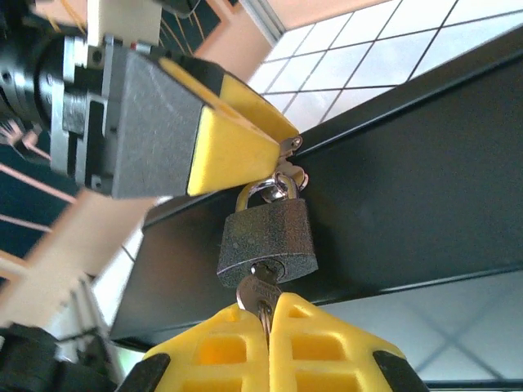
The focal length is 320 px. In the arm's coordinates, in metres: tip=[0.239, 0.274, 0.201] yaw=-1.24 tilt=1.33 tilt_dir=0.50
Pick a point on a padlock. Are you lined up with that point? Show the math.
Padlock: pixel (271, 234)
Going straight down, the gripper lands at: (268, 318)
Gap right in the image ≈ 0.005 m
Gap up in the image ≈ 0.026 m
Image right, in the arm's axes = (cos(yaw), sin(yaw)) = (cos(-1.24), sin(-1.24)) = (0.325, -0.946)
Image up, in the arm's axes = (-sin(yaw), cos(yaw)) = (0.946, 0.325)
Move = gap right · image right + gap up · image up = 0.005 · (0.325, -0.946) + 0.026 · (0.946, 0.325) = (0.026, 0.004) m
Target = tip + move = (0.239, 0.274) + (0.026, 0.004) = (0.265, 0.278) m
Length of the move = √(0.026² + 0.004²) = 0.026 m
Lined up (within 0.02 m)? 0.026 ≥ 0.02, so no
